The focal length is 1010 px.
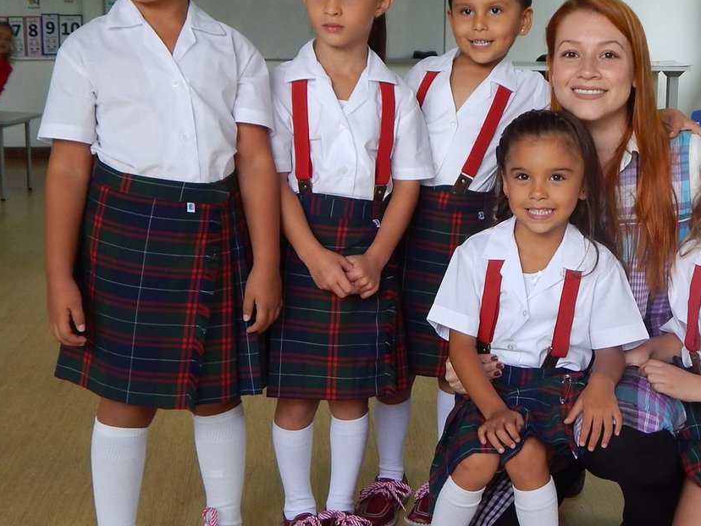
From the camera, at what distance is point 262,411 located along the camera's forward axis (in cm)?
261

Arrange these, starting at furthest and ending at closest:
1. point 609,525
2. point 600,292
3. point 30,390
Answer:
point 30,390 → point 609,525 → point 600,292

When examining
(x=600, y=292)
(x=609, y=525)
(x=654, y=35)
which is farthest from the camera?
(x=654, y=35)

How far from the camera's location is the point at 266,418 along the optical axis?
101 inches

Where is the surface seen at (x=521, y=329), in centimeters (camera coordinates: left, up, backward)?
(-27, -11, -160)

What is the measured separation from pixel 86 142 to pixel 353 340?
1.77 feet

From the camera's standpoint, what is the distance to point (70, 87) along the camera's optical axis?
4.99 feet

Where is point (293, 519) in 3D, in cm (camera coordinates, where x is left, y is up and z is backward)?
(10, -44, -181)

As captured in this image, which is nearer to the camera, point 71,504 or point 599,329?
point 599,329

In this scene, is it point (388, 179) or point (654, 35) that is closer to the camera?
point (388, 179)

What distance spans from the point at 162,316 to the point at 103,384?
14cm

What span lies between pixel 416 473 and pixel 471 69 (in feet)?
2.91

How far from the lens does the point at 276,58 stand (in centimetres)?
716

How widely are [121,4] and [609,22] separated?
0.80 m

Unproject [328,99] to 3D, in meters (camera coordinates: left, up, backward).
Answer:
(0.04, 0.27, -1.68)

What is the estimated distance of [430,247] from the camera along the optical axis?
1.81 m

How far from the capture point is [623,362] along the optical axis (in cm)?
162

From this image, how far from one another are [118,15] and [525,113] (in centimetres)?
65

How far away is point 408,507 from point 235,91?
896mm

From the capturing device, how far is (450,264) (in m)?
1.62

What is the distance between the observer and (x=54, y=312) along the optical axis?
1.59 metres

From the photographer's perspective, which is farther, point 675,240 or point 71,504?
point 71,504

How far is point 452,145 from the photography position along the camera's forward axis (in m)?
1.80
